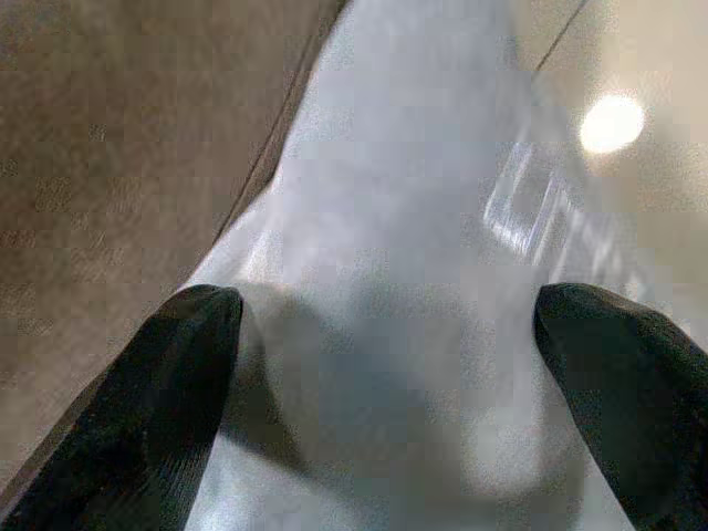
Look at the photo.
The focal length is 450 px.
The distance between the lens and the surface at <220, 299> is nine centimetres.
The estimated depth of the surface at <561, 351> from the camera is nine centimetres.
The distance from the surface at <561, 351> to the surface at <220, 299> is seven centimetres.
